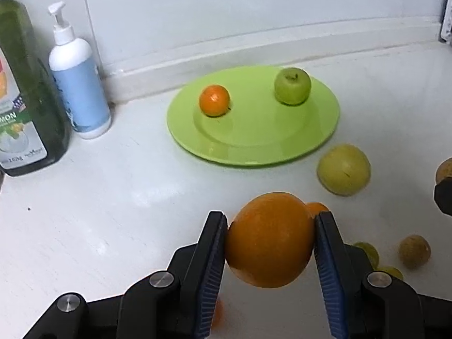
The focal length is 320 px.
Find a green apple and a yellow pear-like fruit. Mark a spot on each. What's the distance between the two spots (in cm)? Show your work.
Green apple: at (293, 86), depth ≈ 40.4 cm
Yellow pear-like fruit: at (344, 170), depth ≈ 28.7 cm
Difference across the image ≈ 10.5 cm
Depth difference = 40.4 - 28.7 = 11.7 cm
Distance = √(difference across the image² + depth difference²) = √(10.5² + 11.7²) = 15.7 cm
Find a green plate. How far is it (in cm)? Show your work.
Position in the image: (253, 140)
Edges: (166, 116), (339, 116)
Size in the image = 339 - 166 = 173 px
Physical size ≈ 21.9 cm
Distance = focal length × physical size / size in the image = 320 × 21.9 / 173 = 40.5 cm
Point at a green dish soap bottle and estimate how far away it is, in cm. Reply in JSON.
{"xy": [8, 93], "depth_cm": 26.6}
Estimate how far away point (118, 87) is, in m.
0.44
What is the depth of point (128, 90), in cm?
45.4
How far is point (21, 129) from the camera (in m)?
0.30
